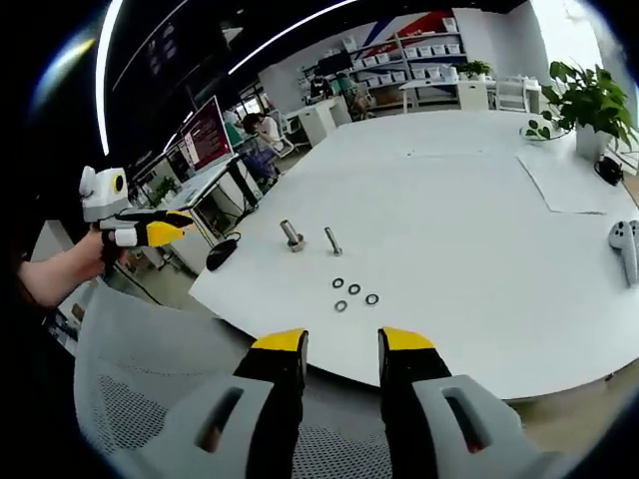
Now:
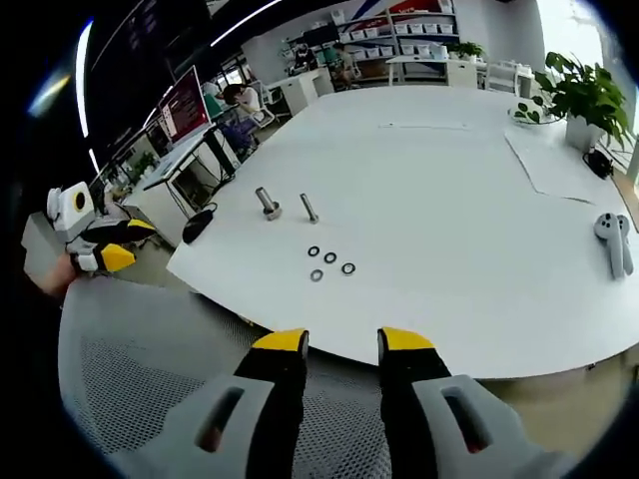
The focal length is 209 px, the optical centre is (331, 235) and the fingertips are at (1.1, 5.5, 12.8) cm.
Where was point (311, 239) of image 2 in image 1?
[335, 272]
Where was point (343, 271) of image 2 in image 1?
[367, 301]
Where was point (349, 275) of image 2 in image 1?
[373, 306]
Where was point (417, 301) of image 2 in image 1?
[438, 328]
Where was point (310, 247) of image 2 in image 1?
[334, 279]
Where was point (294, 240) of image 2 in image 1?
[318, 273]
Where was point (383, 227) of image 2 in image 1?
[405, 257]
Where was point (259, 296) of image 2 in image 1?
[283, 325]
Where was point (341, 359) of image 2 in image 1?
[354, 384]
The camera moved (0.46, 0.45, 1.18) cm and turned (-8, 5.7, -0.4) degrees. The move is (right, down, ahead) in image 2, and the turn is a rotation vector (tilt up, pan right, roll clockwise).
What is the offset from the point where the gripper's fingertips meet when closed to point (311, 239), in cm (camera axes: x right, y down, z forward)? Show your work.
Same point in image 1: (335, 272)
Lens distortion: small
With the camera's turn undone = (335, 272) rotated by (8, -5.7, 0.4) degrees = (314, 242)
Parallax in x = 314 − 311 = 3 px, too small to triangulate
Depth by eye ≈ 33.7 cm
Right of the camera ≈ -3.3 cm
Down from the camera ≈ 0.8 cm
Offset = (right, down, depth) − fingertips = (-3.3, 0.8, 33.7) − (1.1, 5.5, 12.8) = (-4.4, -4.7, 20.9) cm
If I closed now, would that point be between the fingertips? no
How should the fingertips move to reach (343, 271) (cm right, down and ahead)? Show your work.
Same point in image 1: (367, 301)
Lens distortion: small
With the camera's turn undone = (367, 301) rotated by (8, -5.7, 0.4) degrees = (345, 270)
Parallax in x = 345 − 343 = 2 px, too small to triangulate
Depth by eye ≈ 28.4 cm
Right of the camera = (x − centre x) × depth / focal length = (343 − 331) × 28.4 / 209 = 1.6 cm
Down from the camera = (y − centre y) × depth / focal length = (271 − 235) × 28.4 / 209 = 4.9 cm
Offset = (right, down, depth) − fingertips = (1.6, 4.9, 28.4) − (1.1, 5.5, 12.8) = (0.5, -0.6, 15.6) cm
If I closed now, would that point be between the fingertips? no
